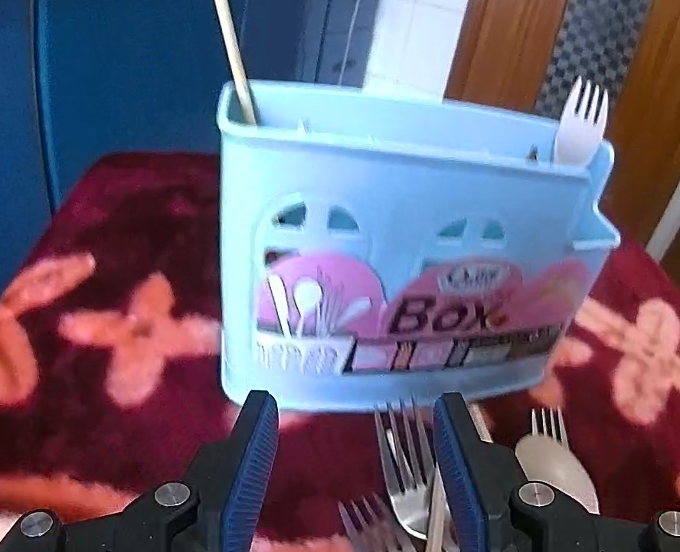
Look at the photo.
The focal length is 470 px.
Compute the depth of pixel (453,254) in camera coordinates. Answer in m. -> approx. 0.18 m
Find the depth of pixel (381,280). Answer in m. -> approx. 0.19 m
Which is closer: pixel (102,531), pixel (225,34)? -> pixel (102,531)
